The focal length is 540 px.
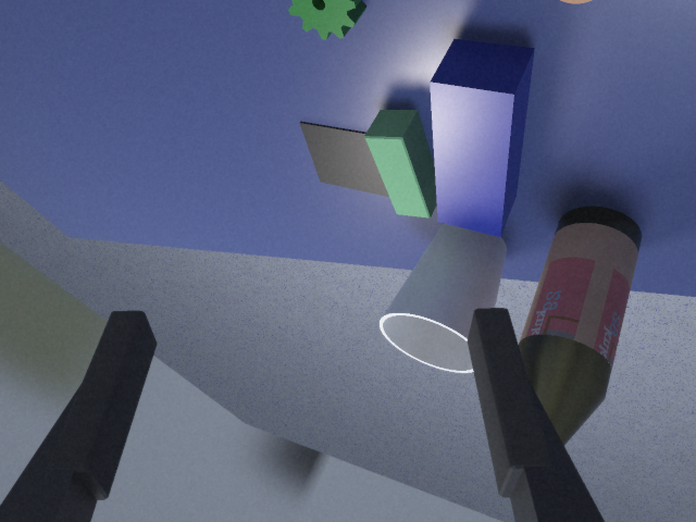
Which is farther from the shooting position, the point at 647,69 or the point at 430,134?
the point at 430,134

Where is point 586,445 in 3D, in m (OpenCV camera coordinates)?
(1.028, 0.793, 2.325)

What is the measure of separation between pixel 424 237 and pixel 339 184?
3.48 inches

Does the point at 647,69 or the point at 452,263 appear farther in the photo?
the point at 452,263

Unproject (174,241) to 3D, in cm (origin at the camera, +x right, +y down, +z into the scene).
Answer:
(-24.3, -2.7, 75.8)

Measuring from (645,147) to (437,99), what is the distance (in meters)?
0.123

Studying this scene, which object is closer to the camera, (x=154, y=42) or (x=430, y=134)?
(x=430, y=134)

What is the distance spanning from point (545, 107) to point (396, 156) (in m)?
0.097

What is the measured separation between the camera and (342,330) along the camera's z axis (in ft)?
8.167

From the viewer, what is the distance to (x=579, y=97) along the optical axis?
0.986 ft

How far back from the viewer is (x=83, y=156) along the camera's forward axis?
0.657 metres

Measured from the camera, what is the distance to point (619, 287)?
0.331m

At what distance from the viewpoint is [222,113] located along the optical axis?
0.460m

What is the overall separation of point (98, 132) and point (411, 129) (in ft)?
1.294

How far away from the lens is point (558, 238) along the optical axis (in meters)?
0.365

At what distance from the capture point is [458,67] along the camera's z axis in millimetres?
290

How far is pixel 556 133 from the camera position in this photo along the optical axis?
327 mm
